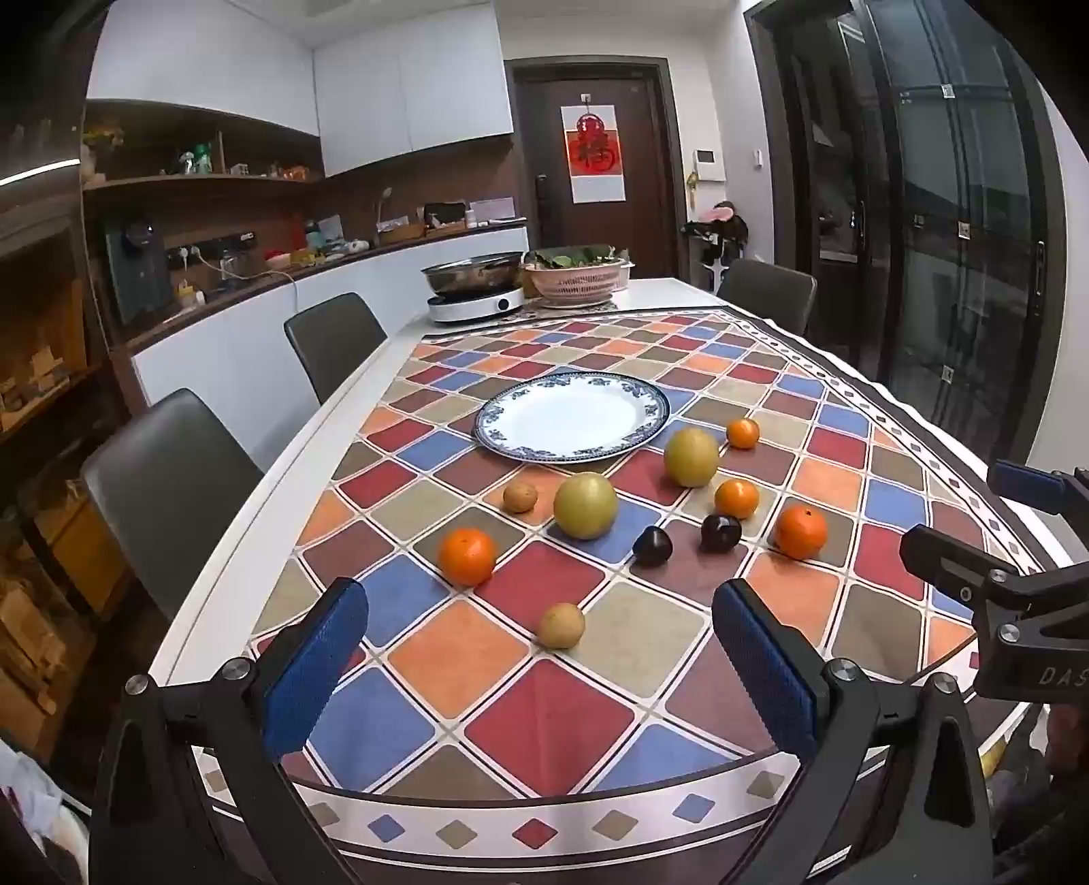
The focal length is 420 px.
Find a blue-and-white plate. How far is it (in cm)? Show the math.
Pixel: (565, 416)
Edge pixels: (476, 421), (669, 413)
Size in pixels = √((669 − 476)² + (421 − 413)²) = 193 px
True size ≈ 21.4 cm
Distance from the camera = focal length × true size ÷ size in pixels = 420 × 21.4 ÷ 193 = 46.6 cm
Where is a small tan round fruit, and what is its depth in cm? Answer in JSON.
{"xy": [561, 628], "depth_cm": 22.4}
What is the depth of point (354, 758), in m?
0.17
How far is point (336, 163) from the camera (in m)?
1.57
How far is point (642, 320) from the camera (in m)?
0.83
